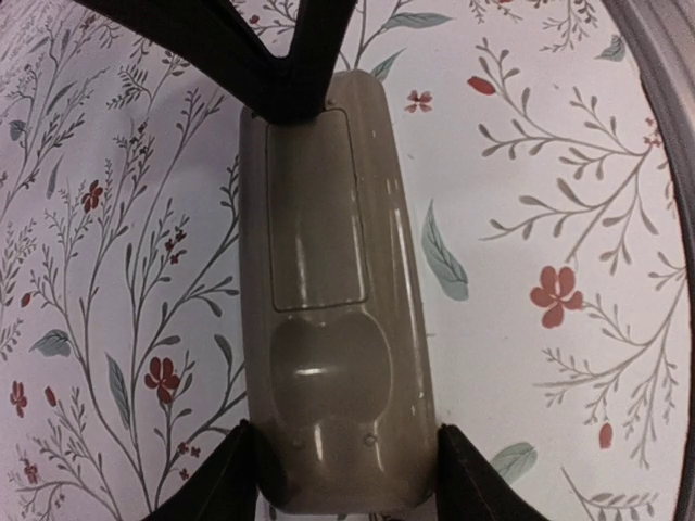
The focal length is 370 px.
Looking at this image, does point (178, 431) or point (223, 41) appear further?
point (178, 431)

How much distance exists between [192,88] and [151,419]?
0.443ft

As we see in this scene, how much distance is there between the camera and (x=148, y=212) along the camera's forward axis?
12.9 cm

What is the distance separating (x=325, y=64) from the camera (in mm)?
78

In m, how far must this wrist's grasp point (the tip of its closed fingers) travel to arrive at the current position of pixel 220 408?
0.042

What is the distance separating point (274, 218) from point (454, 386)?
0.226 ft

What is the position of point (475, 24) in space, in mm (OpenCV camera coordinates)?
(56, -98, 130)

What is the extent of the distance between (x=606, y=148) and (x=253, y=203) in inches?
4.89

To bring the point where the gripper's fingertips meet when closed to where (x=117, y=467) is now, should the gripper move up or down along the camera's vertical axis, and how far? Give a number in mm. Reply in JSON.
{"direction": "down", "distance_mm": 28}

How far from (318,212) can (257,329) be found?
0.110 ft

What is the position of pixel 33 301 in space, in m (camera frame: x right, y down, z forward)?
(-0.145, 0.021, 0.130)

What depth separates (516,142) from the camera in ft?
0.375

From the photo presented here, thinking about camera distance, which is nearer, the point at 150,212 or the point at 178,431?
the point at 178,431

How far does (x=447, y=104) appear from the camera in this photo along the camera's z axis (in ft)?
0.399

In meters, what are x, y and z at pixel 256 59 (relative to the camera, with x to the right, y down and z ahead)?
(-0.021, -0.047, 0.078)

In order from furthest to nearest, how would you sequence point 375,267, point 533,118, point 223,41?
point 533,118 > point 375,267 > point 223,41

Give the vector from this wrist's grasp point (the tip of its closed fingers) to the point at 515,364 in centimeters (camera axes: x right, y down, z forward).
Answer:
(5.0, -2.0, 0.4)

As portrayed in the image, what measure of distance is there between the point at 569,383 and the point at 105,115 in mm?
223

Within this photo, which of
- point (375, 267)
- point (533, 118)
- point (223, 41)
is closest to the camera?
point (223, 41)

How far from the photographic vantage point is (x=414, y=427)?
0.266ft

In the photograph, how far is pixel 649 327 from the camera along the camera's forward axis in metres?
0.092

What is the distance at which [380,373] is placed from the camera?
0.083 meters

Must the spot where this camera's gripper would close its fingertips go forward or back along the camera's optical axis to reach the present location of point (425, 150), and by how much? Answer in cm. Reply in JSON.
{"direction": "forward", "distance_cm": 2.5}

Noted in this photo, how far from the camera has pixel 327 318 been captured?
0.284 ft

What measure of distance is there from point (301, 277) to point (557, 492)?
0.102m

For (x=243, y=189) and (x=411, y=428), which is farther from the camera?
(x=243, y=189)

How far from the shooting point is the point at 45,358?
0.400ft
